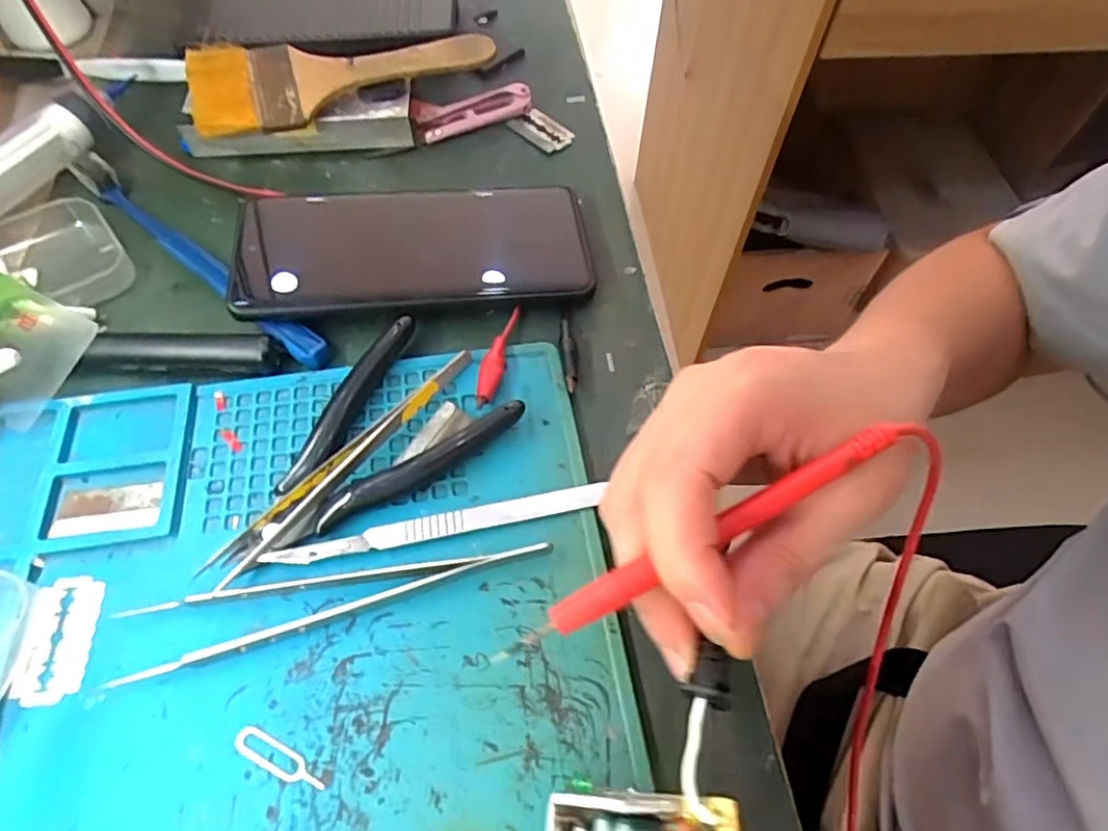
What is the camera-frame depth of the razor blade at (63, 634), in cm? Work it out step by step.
Opposite edges: (75, 577), (39, 707)
Real span across the view ≈ 4.7 cm
Span in the image = √((75 - 39)² + (707 - 577)²) = 135 px
Focal length ≈ 630 px
Distance = focal length × real span / span in the image = 630 × 4.7 / 135 = 21.9 cm
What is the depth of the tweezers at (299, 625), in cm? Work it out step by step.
Opposite edges: (103, 688), (549, 543)
Real span across the view ≈ 16.7 cm
Span in the image = √((549 - 103)² + (688 - 543)²) = 469 px
Distance = focal length × real span / span in the image = 630 × 16.7 / 469 = 22.4 cm
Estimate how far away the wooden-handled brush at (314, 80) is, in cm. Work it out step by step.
Opposite edges: (185, 70), (494, 56)
Real span across the view ≈ 17.0 cm
Span in the image = √((494 - 185)² + (70 - 56)²) = 309 px
Distance = focal length × real span / span in the image = 630 × 17.0 / 309 = 34.7 cm
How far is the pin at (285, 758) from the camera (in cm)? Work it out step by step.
Opposite edges: (237, 734), (325, 789)
Real span across the view ≈ 3.3 cm
Span in the image = √((325 - 237)² + (789 - 734)²) = 104 px
Distance = focal length × real span / span in the image = 630 × 3.3 / 104 = 20.0 cm
